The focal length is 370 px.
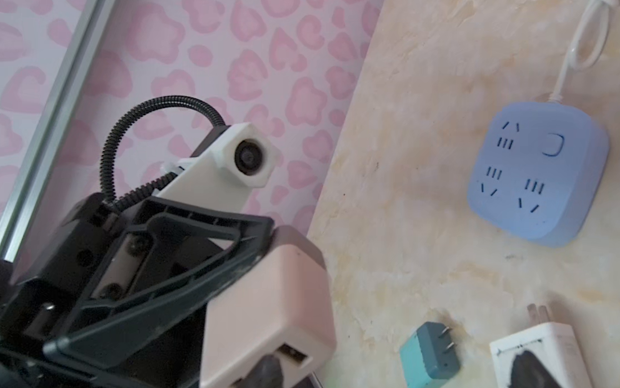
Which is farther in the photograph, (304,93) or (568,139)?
(304,93)

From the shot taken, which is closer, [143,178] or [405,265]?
[405,265]

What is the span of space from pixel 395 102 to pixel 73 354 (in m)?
0.457

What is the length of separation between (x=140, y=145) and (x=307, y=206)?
11.97 inches

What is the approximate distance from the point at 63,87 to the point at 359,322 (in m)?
0.514

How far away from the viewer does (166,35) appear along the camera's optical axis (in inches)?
26.03

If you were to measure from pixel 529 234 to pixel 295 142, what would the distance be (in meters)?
0.554

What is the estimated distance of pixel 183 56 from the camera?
2.208 feet

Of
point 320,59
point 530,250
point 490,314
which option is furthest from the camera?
point 320,59

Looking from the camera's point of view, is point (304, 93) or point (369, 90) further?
point (304, 93)

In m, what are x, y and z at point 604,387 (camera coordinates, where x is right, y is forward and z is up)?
(0.180, 0.204, -0.111)

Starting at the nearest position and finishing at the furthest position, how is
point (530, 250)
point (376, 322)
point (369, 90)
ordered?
1. point (530, 250)
2. point (376, 322)
3. point (369, 90)

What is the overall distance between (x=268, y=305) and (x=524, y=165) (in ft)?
0.743

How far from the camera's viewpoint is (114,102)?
2.172 feet

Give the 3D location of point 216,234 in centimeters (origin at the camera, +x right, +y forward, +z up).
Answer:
(-3.4, 16.2, -1.4)

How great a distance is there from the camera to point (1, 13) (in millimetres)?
600

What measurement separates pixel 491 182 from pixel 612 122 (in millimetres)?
98

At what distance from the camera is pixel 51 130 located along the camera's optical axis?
2.027 feet

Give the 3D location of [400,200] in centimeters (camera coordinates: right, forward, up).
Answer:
(11.6, 45.4, -0.8)

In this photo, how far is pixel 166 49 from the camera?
665 mm

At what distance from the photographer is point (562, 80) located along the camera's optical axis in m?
0.257

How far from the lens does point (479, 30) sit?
1.280 ft

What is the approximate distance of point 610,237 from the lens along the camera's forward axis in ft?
0.706
